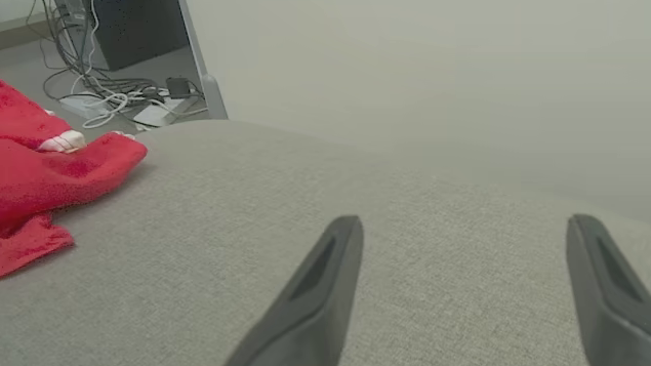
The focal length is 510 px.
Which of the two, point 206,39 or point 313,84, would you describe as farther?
point 206,39

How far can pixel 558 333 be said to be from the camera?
0.234 metres

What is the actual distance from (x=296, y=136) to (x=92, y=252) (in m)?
0.221

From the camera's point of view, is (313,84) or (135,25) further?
(135,25)

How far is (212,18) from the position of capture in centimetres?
108.2

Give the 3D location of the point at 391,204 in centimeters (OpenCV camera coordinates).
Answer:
(4.8, 1.7, 38.0)

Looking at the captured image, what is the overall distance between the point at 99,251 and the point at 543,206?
309mm

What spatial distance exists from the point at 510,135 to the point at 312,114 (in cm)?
42.4

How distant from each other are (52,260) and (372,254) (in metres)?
0.214

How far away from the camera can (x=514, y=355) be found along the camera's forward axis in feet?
0.750

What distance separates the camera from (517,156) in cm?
71.0

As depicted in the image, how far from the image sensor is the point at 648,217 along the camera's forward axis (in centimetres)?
60.1

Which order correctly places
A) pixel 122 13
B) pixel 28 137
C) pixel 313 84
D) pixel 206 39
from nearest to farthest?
1. pixel 28 137
2. pixel 313 84
3. pixel 206 39
4. pixel 122 13

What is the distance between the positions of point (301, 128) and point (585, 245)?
974 millimetres

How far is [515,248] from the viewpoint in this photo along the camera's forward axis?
306 mm

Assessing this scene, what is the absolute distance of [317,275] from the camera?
0.091 metres

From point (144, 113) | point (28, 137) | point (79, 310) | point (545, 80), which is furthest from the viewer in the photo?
point (144, 113)

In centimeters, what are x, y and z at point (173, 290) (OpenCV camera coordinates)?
(-8.6, 6.3, 32.6)

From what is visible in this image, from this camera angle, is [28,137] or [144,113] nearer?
[28,137]

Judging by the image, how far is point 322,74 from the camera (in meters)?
0.935

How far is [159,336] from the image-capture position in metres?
0.294

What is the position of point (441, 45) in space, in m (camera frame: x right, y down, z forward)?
(0.165, -0.201, 0.723)

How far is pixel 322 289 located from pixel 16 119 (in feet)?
1.529
